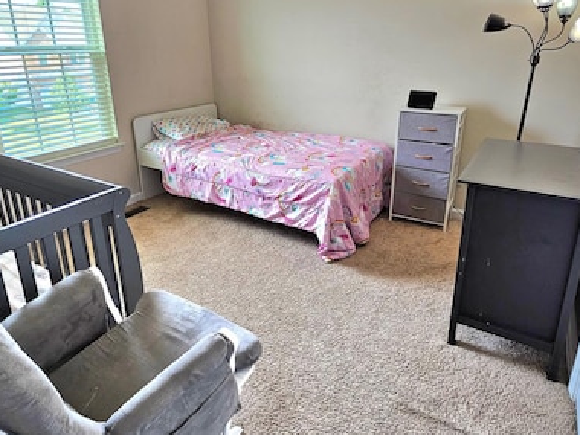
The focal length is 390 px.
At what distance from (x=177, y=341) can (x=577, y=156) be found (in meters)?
2.17

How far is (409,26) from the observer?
305 centimetres

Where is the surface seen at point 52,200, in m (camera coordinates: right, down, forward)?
(-0.95, -0.08, 1.60)

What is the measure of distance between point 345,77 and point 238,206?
1544 mm

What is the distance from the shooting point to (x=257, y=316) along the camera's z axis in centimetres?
225

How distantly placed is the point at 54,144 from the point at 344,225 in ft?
7.50

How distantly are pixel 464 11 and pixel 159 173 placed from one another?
302 centimetres

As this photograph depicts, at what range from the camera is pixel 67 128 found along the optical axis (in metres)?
3.07

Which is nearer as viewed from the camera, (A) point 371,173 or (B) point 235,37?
(A) point 371,173

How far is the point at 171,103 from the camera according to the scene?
12.5 feet

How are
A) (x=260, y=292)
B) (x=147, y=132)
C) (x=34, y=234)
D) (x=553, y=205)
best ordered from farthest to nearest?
(x=147, y=132) → (x=260, y=292) → (x=553, y=205) → (x=34, y=234)

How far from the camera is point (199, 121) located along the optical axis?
12.6 feet

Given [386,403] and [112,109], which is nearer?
[386,403]

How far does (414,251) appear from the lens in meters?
2.86

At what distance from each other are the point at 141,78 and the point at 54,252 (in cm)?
259

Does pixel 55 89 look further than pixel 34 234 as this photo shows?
Yes

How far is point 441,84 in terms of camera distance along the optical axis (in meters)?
3.07

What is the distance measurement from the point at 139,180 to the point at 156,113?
658 mm

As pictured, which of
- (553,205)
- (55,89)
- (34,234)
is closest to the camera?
(34,234)

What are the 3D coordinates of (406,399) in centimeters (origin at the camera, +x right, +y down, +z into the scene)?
(49, 75, 176)

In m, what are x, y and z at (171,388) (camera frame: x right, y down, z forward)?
(-0.30, 0.43, 1.08)

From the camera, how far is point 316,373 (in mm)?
1895

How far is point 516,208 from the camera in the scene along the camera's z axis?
164 cm
